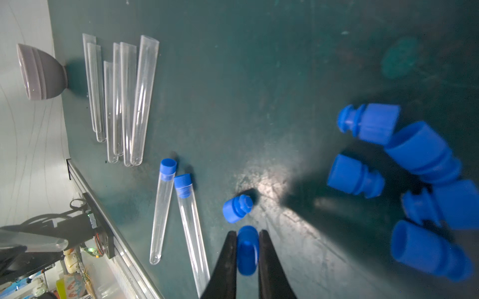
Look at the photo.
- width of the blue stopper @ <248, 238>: 0.4 in
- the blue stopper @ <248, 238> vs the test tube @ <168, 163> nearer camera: the blue stopper
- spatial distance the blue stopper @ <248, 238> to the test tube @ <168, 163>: 5.0 in
